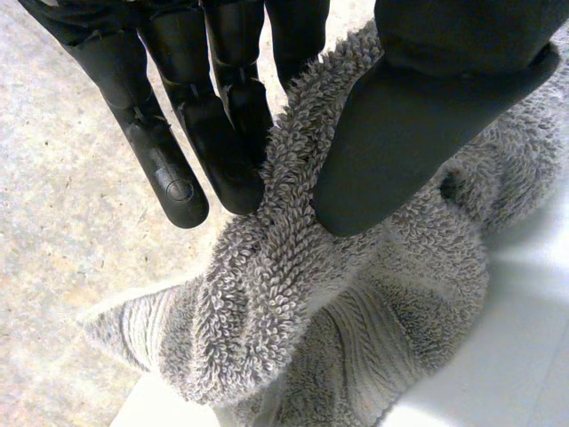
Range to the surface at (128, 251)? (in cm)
56.7 centimetres.
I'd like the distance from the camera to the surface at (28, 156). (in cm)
51.4 centimetres.
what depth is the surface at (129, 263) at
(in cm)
56.7 centimetres.
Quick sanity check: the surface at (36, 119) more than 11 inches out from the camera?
Yes.
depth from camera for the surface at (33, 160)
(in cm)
51.7 centimetres.
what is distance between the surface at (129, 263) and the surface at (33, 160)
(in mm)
208 millimetres.
